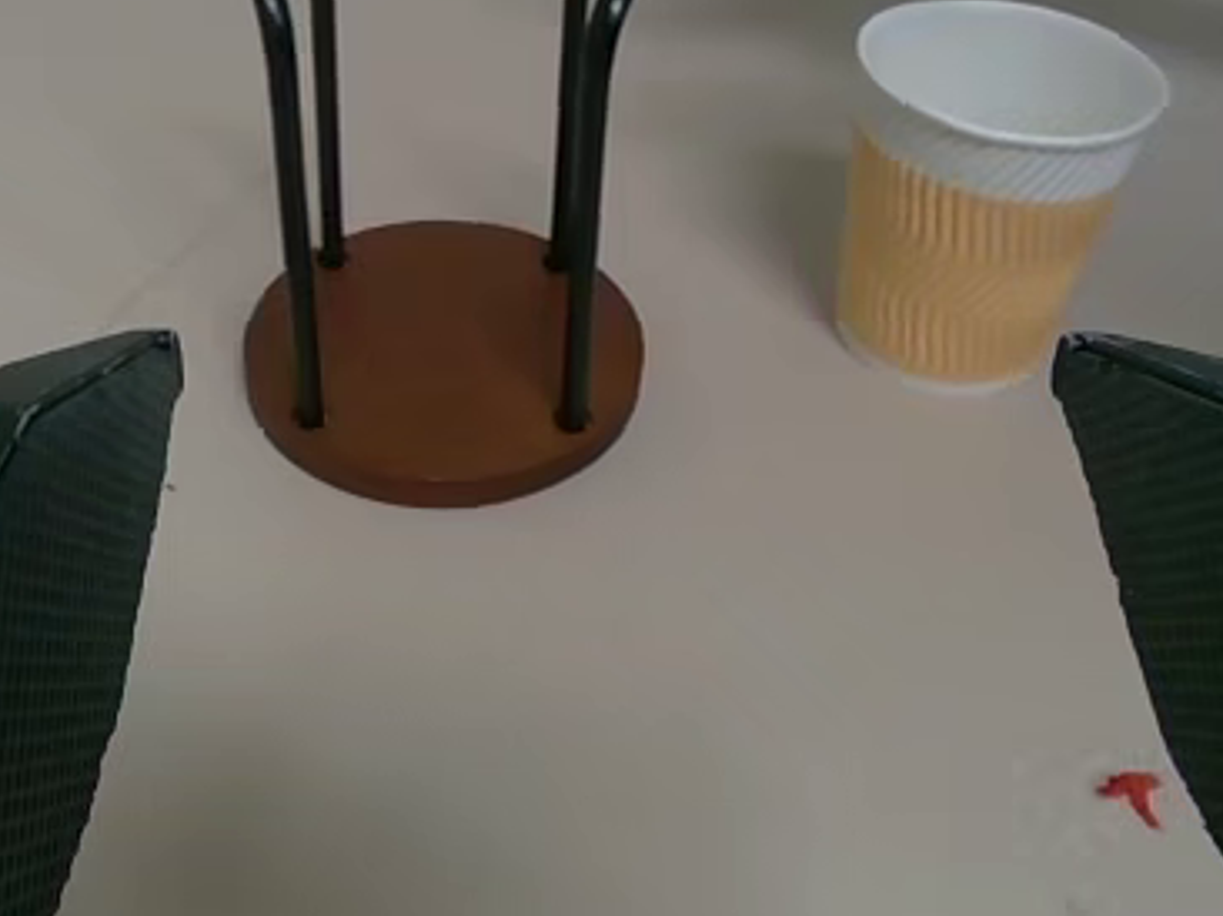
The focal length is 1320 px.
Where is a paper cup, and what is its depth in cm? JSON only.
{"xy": [980, 165], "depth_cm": 29.5}
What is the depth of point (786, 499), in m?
0.315
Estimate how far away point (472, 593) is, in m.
0.293
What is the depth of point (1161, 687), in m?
0.089
